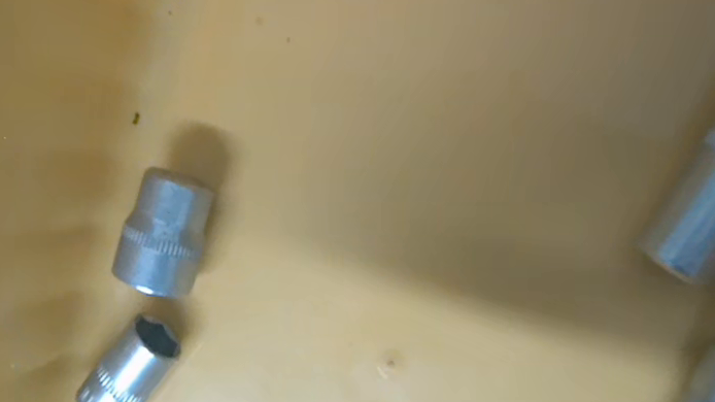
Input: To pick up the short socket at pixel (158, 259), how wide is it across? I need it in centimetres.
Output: It measures about 1.8cm.
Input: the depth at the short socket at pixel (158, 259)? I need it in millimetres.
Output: Depth: 145mm.
